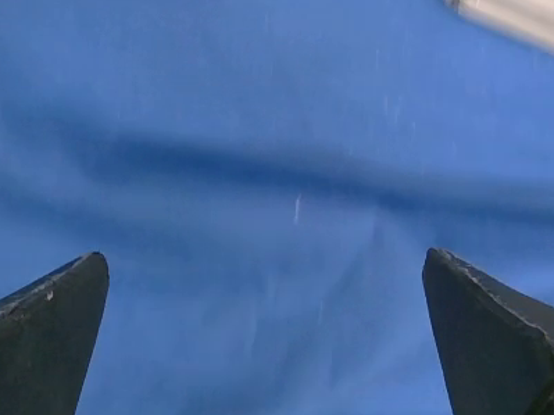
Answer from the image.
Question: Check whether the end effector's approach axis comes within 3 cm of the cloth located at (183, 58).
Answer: no

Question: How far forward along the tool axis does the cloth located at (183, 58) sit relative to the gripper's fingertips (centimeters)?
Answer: 15.1

